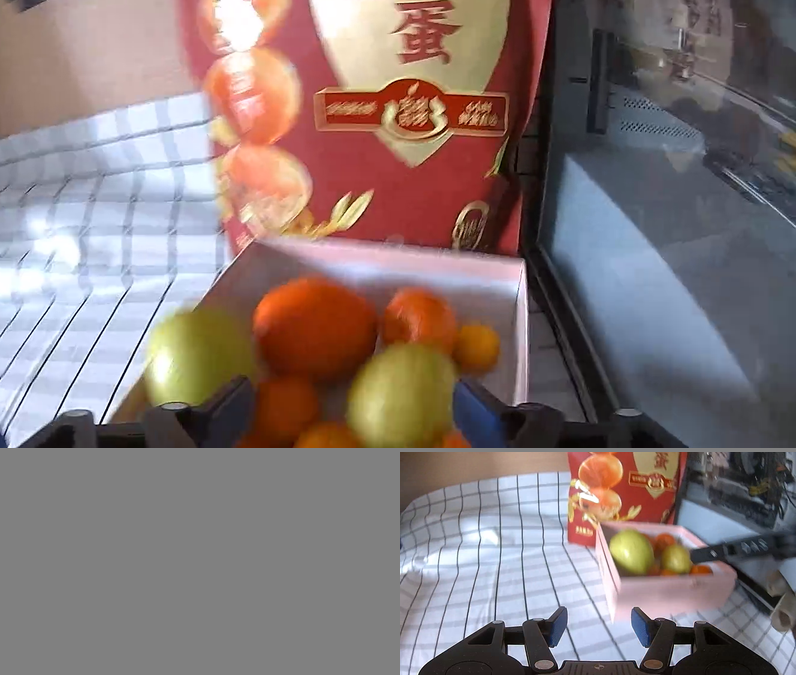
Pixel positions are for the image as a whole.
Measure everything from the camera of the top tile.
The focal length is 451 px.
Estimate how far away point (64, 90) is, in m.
0.38
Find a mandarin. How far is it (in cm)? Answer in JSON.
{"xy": [419, 321], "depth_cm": 25.7}
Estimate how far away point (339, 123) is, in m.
0.27
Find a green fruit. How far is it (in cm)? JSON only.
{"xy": [401, 396], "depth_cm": 21.6}
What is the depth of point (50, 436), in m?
0.07
